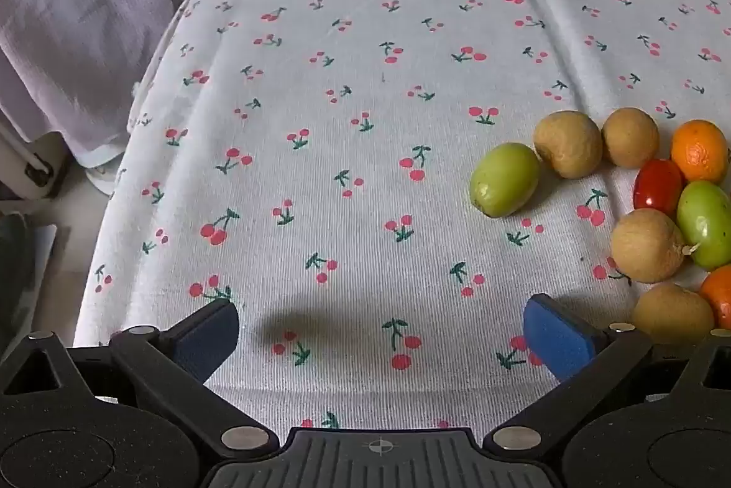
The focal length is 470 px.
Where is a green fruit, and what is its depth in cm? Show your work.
Location: (507, 174)
Opposite edges: (480, 209), (530, 149)
Apparent size = sqrt((530 - 480)^2 + (209 - 149)^2) = 78 px
True size ≈ 3.1 cm
Depth = focal length * true size / apparent size = 470 * 3.1 / 78 = 18.7 cm
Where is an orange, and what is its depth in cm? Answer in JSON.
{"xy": [697, 140], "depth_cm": 16.1}
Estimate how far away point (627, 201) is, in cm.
17.7
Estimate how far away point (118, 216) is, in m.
0.198
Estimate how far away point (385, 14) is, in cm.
27.0
